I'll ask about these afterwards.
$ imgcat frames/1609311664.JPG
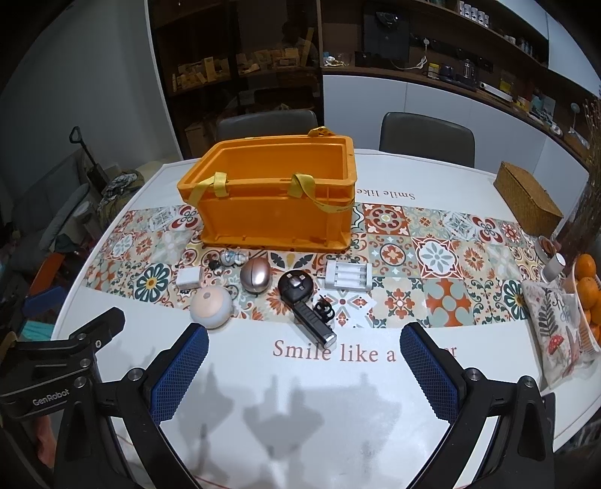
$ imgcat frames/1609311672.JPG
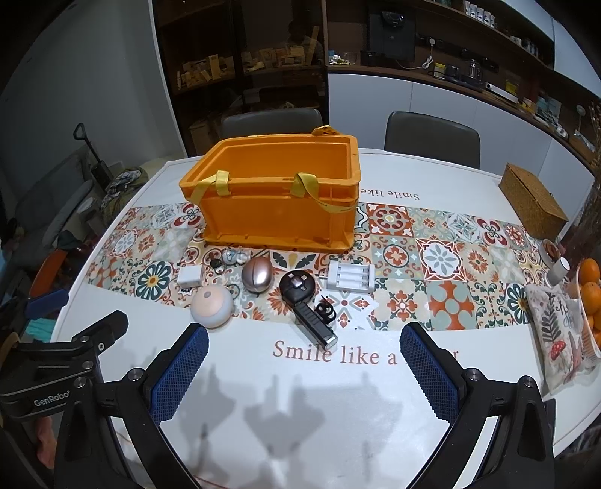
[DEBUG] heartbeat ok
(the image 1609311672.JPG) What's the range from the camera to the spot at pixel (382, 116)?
About 90.0 centimetres.
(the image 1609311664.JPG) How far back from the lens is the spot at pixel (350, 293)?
Close to 36.0 centimetres.
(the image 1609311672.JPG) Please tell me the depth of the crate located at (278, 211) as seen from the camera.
Roughly 36.1 centimetres from the viewpoint.
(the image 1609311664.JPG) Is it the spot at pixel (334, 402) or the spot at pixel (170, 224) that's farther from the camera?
My answer is the spot at pixel (170, 224).
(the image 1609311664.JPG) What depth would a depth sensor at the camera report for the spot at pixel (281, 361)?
I'd estimate 29.8 centimetres.
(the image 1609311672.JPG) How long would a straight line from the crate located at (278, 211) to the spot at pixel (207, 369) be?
Looks like 26.6 centimetres.
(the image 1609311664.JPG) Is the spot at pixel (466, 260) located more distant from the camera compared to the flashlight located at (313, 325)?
Yep
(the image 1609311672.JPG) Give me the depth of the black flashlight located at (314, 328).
Its depth is about 29.4 centimetres.
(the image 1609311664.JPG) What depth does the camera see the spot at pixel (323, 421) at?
The spot at pixel (323, 421) sits about 24.2 centimetres away.
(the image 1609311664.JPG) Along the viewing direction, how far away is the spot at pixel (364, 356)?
The camera is 29.5 centimetres from the spot at pixel (364, 356).
